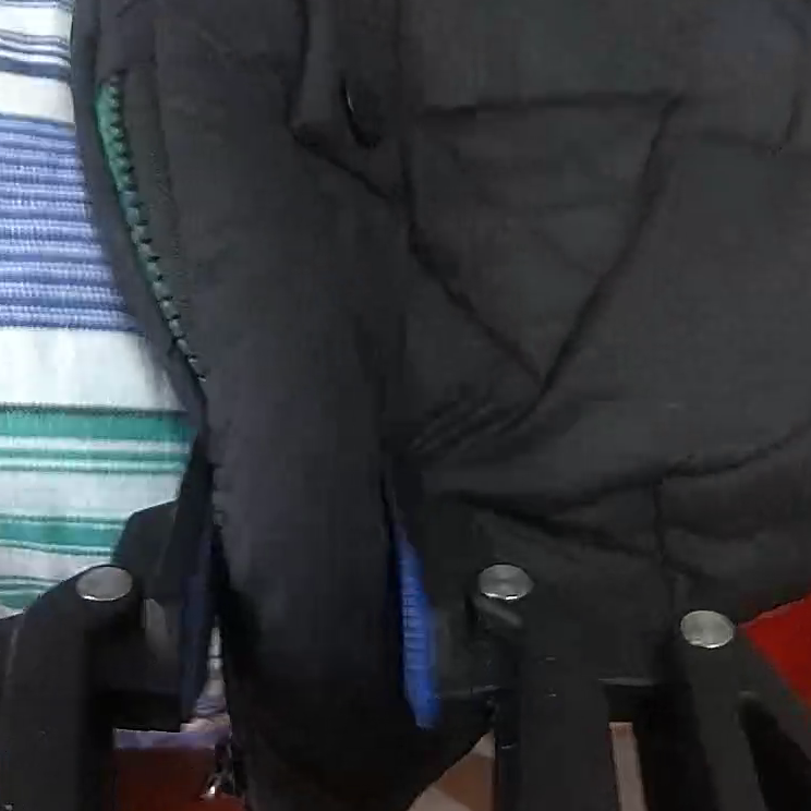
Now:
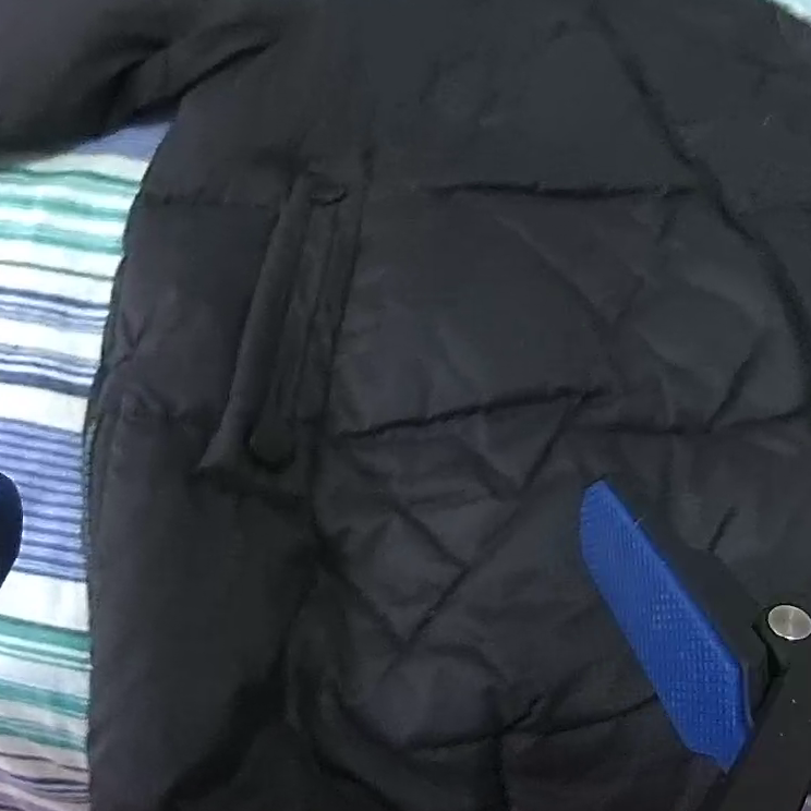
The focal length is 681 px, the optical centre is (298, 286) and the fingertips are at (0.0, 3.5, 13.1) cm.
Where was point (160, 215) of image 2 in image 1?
out of view
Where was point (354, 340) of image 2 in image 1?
[419, 8]
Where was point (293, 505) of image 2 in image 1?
[390, 190]
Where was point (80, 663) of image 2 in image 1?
[105, 460]
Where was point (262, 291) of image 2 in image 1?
out of view
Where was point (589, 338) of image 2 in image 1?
[660, 42]
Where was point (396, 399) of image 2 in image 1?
[485, 76]
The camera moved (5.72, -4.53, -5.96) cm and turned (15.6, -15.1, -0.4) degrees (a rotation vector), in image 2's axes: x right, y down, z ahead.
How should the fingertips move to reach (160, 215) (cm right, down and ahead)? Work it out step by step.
In image 1: out of view, so can't triangulate
Depth by eye: about 26.6 cm
Right of the camera = (x - centre x) * depth / focal length = (160 - 298) * 26.6 / 681 = -5.4 cm
Down from the camera = (y - centre y) * depth / focal length = (215 - 286) * 26.6 / 681 = -2.8 cm
Offset = (right, down, depth) - fingertips = (-5.4, -2.8, 26.6) - (0.0, 3.5, 13.1) = (-5.4, -6.3, 13.5) cm
Would the fingertips close on that exact spot? no
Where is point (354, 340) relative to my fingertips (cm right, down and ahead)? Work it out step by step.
In image 1: (419, 8)
Lens distortion: large, but it mostly cancels out here
With the camera's turn undone = (419, 8) rotated by (-15.6, 15.1, 0.4) degrees = (604, 196)
Shift in x = 604 - 354 = 250 px
Pixels from centre = 604 - 298 = 306 px
Depth = (focal length * move right - pixels from centre * move ahead) / shift = (681 * 5.72 - 306 * (-5.96)) / 250 = (3895.32 - (-1823.76)) / 250 = 5719.08 / 250 = 22.9 cm
Right of the camera = (x - centre x) * depth / focal length = (354 - 298) * 22.9 / 681 = 1.9 cm
Down from the camera = (y - centre y) * depth / focal length = (340 - 286) * 22.9 / 681 = 1.8 cm
Offset = (right, down, depth) - fingertips = (1.9, 1.8, 22.9) - (0.0, 3.5, 13.1) = (1.9, -1.7, 9.8) cm
Would the fingertips close on that exact spot? no
